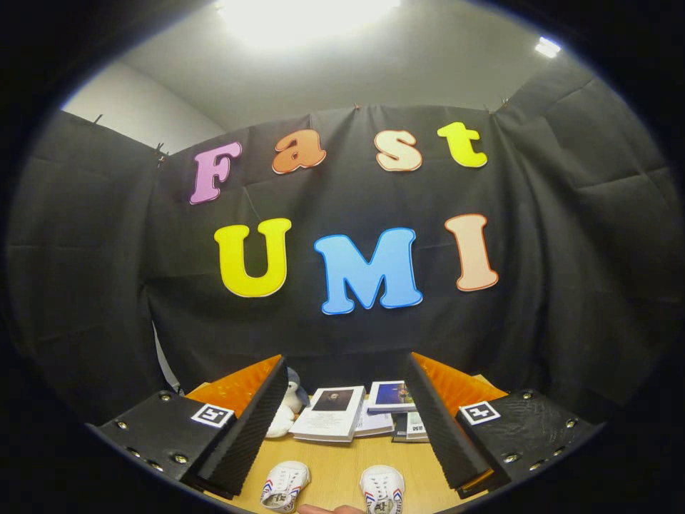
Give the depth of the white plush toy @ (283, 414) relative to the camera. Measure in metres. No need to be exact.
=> 0.47 metres
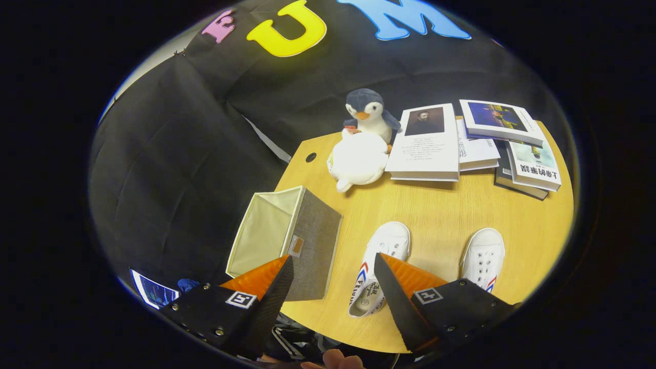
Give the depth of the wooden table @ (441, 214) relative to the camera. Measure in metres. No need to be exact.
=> 0.29 metres
